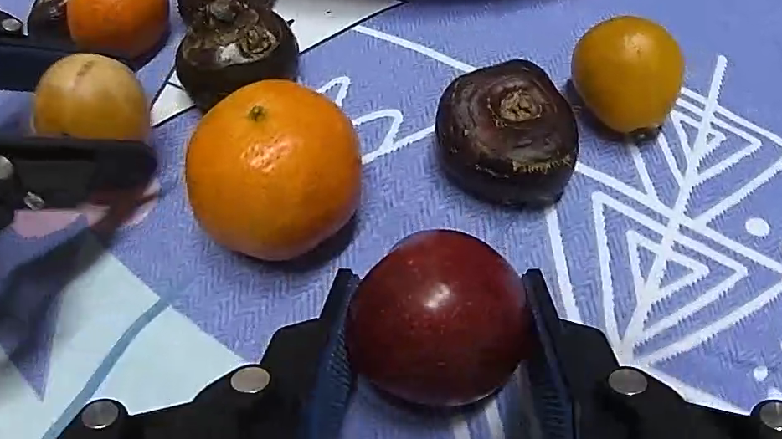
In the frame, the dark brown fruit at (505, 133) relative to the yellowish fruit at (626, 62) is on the left.
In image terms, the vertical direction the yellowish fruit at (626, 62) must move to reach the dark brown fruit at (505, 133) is down.
